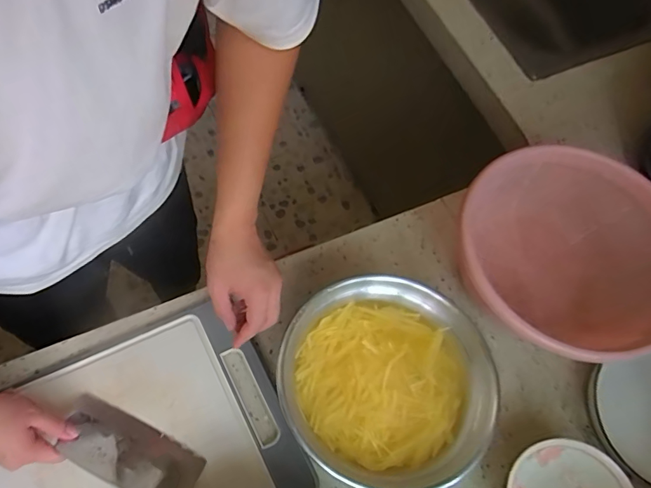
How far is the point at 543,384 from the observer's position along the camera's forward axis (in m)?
0.681

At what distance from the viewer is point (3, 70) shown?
9.77 inches

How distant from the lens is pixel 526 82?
900 mm

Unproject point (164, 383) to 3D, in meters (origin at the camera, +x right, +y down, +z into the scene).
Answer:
(-0.215, 0.187, 0.568)

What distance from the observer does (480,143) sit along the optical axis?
947 millimetres

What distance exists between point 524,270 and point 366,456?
0.380 metres

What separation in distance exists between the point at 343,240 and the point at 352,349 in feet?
0.626

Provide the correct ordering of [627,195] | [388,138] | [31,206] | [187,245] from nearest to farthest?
[31,206] → [627,195] → [187,245] → [388,138]

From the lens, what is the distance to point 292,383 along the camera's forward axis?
0.557 m

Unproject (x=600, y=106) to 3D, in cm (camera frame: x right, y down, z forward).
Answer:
(43.8, -21.7, 89.2)

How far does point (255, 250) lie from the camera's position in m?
0.513

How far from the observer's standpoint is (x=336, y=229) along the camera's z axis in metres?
1.603

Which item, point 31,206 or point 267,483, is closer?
point 31,206

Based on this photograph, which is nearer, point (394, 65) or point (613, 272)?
point (613, 272)

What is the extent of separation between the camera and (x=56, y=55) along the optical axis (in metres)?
0.262

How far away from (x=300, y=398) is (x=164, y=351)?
194mm

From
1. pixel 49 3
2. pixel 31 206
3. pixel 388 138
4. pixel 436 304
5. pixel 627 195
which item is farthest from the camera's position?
pixel 388 138

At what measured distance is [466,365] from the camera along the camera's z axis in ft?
2.013

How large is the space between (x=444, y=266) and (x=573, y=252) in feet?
0.611

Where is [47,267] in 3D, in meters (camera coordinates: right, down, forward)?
(-0.346, 0.029, 0.520)

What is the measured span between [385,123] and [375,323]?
67.6cm

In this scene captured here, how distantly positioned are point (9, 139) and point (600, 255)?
0.752m

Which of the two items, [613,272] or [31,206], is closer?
[31,206]
